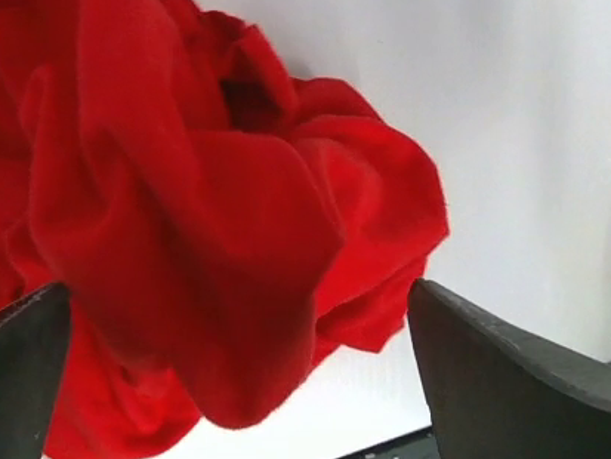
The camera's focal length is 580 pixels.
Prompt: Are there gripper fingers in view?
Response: Yes, two dark gripper fingers are visible at the lower edges.

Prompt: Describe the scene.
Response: A bright red cloth lies bunched up over a white surface, filling much of the left and middle of the view. Two dark gripper fingers reach in from the lower left and lower right. Part of a dark object shows at the bottom edge.

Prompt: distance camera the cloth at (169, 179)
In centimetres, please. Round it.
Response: 15 centimetres

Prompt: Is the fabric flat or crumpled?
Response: The fabric is crumpled, with loose folds.

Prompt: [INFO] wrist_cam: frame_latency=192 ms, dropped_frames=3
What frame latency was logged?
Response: The logged frame latency was 192 ms.

